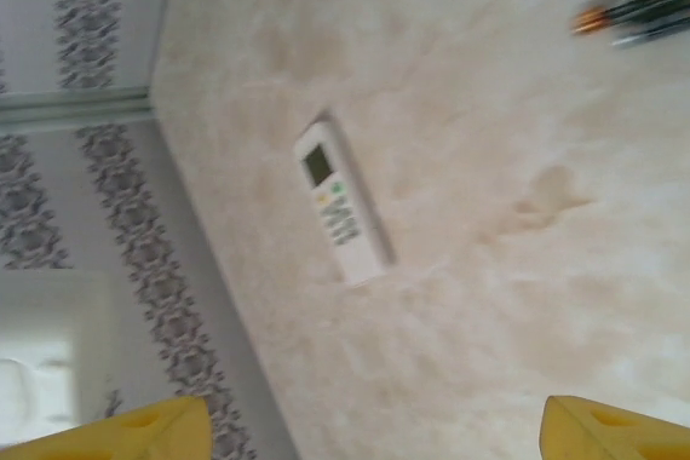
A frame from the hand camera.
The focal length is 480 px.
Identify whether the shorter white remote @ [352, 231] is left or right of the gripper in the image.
left
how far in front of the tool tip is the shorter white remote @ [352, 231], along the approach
roughly 0.27 m
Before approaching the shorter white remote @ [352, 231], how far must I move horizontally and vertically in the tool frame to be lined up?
left by 0.02 m, down by 0.08 m
